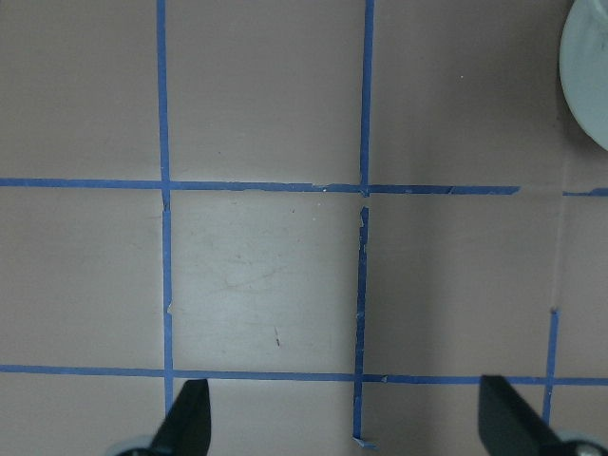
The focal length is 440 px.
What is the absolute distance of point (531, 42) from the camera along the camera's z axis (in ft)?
1.653

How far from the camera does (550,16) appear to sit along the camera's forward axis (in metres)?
0.500

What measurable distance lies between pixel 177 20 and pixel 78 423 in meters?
0.518

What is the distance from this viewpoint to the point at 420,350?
55.2cm

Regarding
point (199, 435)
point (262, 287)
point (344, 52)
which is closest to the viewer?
point (199, 435)

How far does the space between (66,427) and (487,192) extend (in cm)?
61.0

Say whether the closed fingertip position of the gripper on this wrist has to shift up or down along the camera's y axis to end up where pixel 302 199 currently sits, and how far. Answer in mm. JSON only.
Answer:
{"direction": "up", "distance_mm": 93}

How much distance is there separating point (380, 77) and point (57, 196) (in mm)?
412

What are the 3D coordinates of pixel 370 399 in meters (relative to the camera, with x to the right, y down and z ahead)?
(0.081, 0.216, 0.560)

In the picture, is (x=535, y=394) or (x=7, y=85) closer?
(x=7, y=85)

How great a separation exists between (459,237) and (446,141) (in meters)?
0.117

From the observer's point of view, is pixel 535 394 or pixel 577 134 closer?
pixel 577 134

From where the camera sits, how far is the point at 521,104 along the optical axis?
1.683 ft

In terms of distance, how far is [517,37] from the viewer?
504 millimetres

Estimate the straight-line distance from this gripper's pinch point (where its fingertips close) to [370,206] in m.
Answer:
0.385

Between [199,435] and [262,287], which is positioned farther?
[262,287]

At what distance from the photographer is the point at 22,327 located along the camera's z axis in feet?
1.821

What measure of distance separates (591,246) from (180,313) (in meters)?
0.510

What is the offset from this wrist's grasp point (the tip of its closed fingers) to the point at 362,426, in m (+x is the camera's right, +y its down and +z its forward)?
(0.059, 0.195, 0.405)

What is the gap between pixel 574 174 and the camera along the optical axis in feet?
1.714

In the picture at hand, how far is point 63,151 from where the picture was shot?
527mm

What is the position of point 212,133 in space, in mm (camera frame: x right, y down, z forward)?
(-112, -114, 522)

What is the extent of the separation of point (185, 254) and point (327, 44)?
30.0cm

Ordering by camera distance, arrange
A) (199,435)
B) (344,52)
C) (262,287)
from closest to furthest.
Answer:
(199,435), (344,52), (262,287)

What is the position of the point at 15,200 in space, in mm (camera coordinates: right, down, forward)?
(-354, -35, 535)

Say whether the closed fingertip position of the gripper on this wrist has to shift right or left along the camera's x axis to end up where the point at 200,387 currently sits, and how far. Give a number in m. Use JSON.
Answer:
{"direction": "left", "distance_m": 0.046}

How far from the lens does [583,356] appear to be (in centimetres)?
55.0
